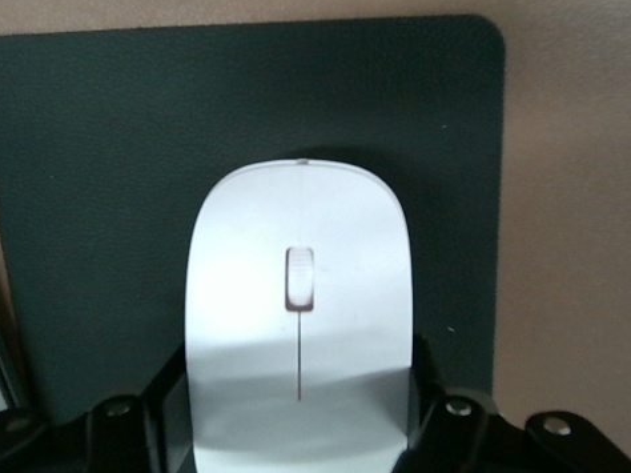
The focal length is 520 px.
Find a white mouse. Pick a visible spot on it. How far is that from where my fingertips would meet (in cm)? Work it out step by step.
Where the fingertips would meet: at (304, 376), depth: about 16.4 cm
White mouse: at (298, 299), depth: about 12.5 cm
Forward = object depth - fingertip depth = 12.5 - 16.4 = -3.9 cm
Right of the fingertips: about 0.1 cm
Down from the fingertips: about -3.4 cm
Distance = sqrt(forward^2 + right^2 + down^2) = sqrt((-3.9)^2 + 0.1^2 + (-3.4)^2) = 5.2 cm
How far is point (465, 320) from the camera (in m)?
0.17
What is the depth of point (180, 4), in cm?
15.2
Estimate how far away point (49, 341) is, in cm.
17.6
